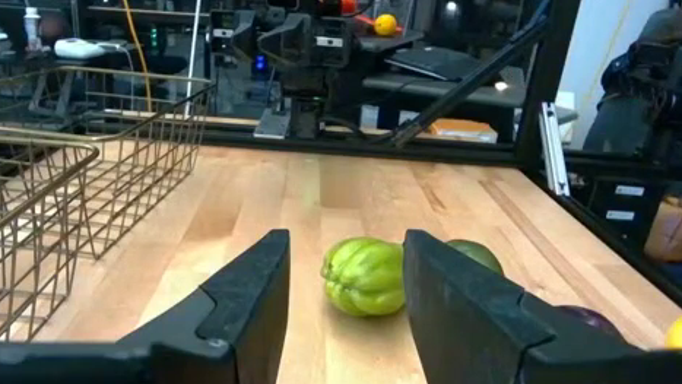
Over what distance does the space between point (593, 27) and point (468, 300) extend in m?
2.487

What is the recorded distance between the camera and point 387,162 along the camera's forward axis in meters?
0.746

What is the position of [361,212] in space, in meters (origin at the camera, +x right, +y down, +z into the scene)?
(0.023, 0.024, 0.568)

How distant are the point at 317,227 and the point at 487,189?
0.959 ft

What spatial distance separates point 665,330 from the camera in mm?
420

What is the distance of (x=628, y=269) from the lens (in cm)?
52.1

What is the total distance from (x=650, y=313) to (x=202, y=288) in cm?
48.1

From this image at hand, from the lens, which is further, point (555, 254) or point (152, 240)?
point (555, 254)

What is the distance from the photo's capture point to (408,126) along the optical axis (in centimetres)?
76.7

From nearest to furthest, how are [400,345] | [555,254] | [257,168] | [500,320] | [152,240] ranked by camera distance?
[500,320], [400,345], [152,240], [555,254], [257,168]

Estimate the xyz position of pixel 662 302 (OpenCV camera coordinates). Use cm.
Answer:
(29.8, 10.3, 46.5)

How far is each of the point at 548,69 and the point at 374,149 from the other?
300mm

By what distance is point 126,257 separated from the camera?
41.6cm

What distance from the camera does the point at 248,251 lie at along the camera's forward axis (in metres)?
0.091

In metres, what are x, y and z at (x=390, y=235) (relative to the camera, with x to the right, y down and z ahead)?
(0.052, 0.047, 0.520)

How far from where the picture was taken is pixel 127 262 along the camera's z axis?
0.409m

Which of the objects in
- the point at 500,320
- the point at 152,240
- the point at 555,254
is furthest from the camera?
the point at 555,254

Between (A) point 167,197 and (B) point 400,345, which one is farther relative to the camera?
(A) point 167,197

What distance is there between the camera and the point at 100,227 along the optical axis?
0.463 metres

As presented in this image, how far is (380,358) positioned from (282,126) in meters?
0.520

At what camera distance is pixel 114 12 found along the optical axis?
8.527 ft

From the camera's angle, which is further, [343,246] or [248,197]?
[248,197]

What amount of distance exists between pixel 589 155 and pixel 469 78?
0.863 feet
